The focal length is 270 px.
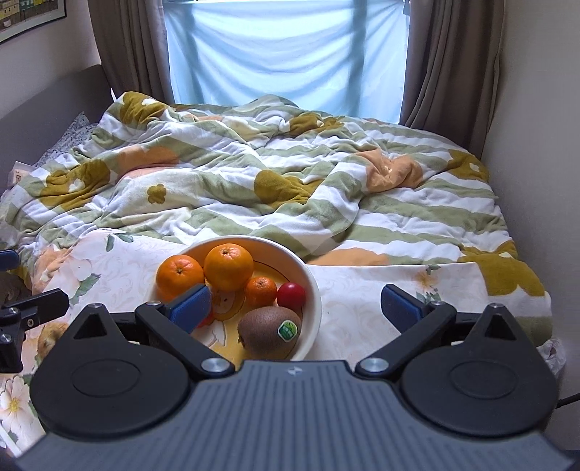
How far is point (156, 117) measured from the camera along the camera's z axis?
2.905 feet

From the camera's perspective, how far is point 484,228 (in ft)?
2.019

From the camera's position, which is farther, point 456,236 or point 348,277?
point 456,236

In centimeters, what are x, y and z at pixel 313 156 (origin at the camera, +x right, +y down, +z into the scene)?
(6.8, -22.0, 87.8)

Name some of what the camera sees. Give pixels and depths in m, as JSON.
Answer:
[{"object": "rumpled striped flower blanket", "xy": [253, 180], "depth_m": 0.707}, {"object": "kiwi", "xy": [270, 332], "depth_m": 0.232}, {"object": "small mandarin", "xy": [261, 291], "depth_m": 0.277}, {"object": "white bowl", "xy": [315, 290], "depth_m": 0.277}, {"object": "floral tablecloth", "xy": [362, 290], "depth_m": 0.316}]

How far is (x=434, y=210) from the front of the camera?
0.683 meters

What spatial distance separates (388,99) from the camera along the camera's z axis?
49.37 inches

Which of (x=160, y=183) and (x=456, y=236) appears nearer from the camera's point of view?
(x=456, y=236)

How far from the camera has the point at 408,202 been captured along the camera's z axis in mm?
722

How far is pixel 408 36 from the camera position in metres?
0.915

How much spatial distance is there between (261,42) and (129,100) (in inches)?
28.15

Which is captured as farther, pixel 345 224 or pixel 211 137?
pixel 211 137

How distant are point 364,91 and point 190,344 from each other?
144.0cm

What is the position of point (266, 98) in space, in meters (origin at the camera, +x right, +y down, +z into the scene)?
(-0.126, -0.590, 1.184)

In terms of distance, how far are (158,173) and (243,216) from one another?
32.1 cm

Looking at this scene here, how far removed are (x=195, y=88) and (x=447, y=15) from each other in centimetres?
137.7

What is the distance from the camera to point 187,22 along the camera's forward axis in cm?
109.2

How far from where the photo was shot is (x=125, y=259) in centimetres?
34.6
